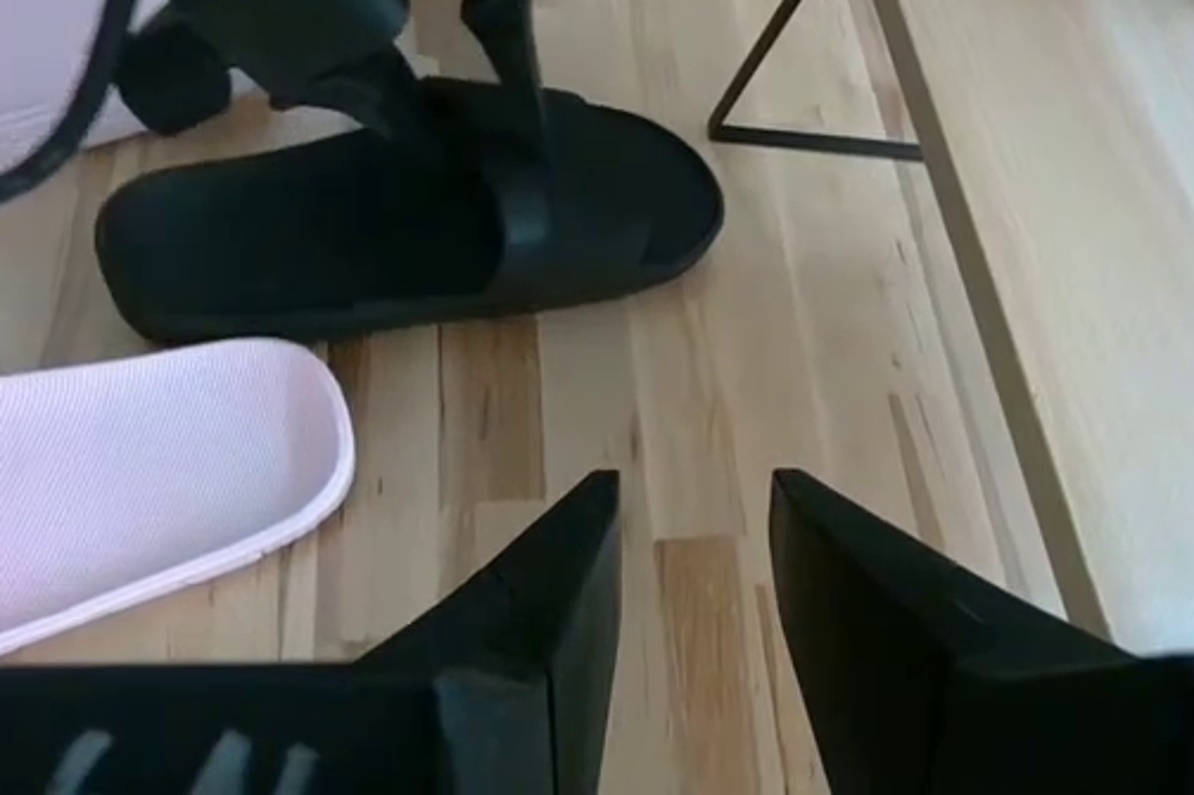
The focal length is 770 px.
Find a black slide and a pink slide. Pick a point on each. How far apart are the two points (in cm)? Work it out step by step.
Black slide: pixel (331, 238), depth ≈ 30.3 cm
Pink slide: pixel (74, 487), depth ≈ 24.7 cm
Gap in the image plane ≈ 10.9 cm
Depth gap = 30.3 - 24.7 = 5.6 cm
Straight-line distance = sqrt(gap in the image plane^2 + depth gap^2) = sqrt(10.9^2 + 5.6^2) = 12.3 cm
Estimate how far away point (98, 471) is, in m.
0.250
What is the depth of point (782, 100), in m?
0.453
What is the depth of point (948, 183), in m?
0.255
